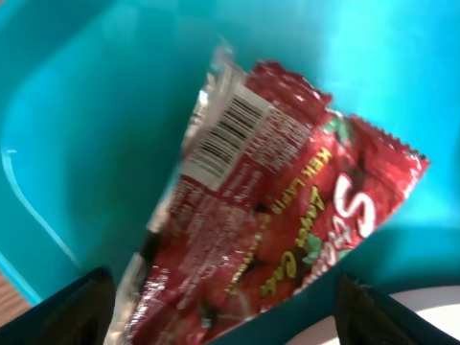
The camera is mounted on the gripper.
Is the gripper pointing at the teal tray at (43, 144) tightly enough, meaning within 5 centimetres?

No

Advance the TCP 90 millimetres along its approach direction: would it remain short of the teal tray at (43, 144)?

No

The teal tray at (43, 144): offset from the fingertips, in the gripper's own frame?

Left by 6.8 centimetres, up by 3.1 centimetres and forward by 3.9 centimetres

